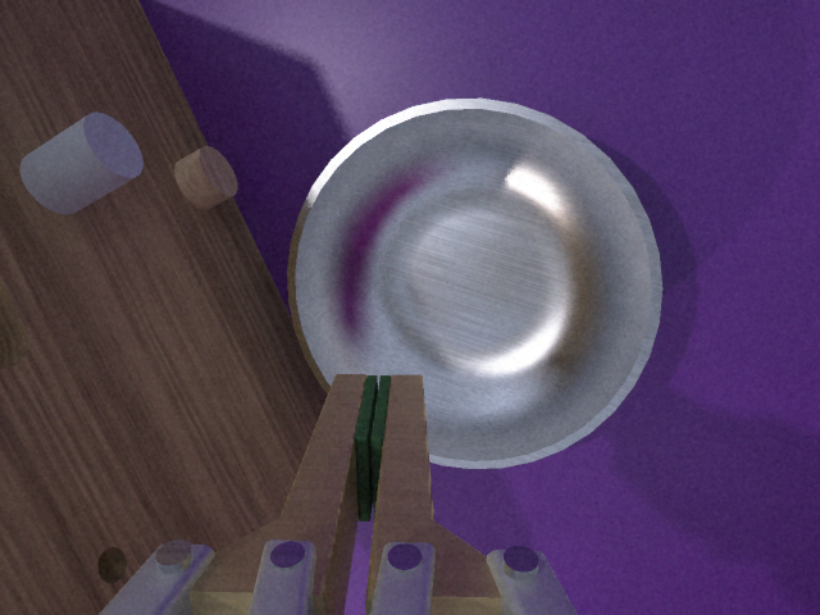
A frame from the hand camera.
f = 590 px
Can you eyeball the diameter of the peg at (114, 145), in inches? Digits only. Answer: 0.7
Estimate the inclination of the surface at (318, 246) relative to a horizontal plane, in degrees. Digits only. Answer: 63
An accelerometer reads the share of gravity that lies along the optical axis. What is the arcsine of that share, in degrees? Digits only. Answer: 71
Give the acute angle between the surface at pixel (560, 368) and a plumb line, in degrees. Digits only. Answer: 50
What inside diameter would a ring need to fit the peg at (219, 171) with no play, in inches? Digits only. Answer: 0.8
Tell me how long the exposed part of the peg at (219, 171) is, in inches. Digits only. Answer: 0.5
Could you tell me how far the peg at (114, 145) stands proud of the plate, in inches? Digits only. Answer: 0.9
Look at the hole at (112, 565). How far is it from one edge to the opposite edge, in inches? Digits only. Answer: 0.3
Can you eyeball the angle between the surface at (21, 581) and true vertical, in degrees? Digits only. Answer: 0
